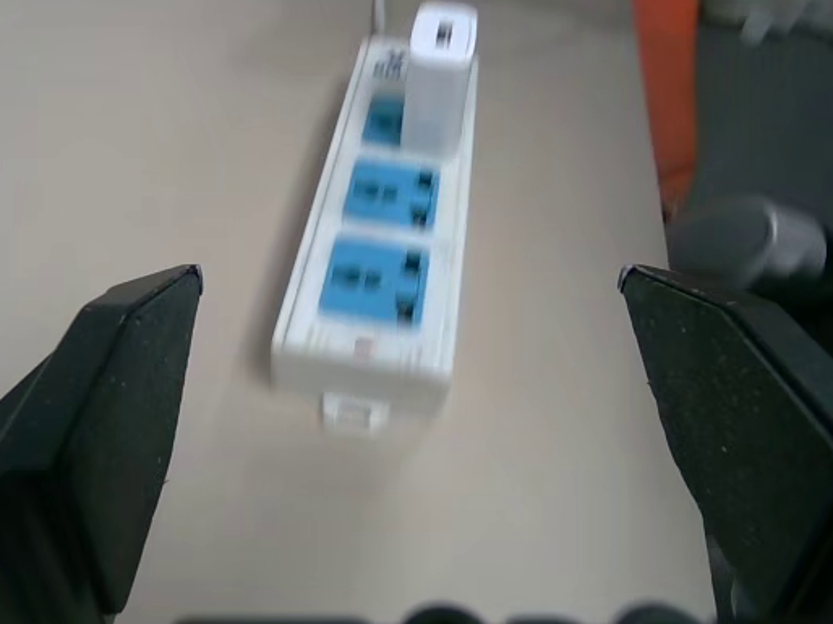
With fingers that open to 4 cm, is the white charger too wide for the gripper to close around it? No.
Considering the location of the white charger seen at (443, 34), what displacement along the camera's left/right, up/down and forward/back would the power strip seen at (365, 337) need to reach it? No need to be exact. Right: 3 cm, up: 10 cm and forward: 3 cm.
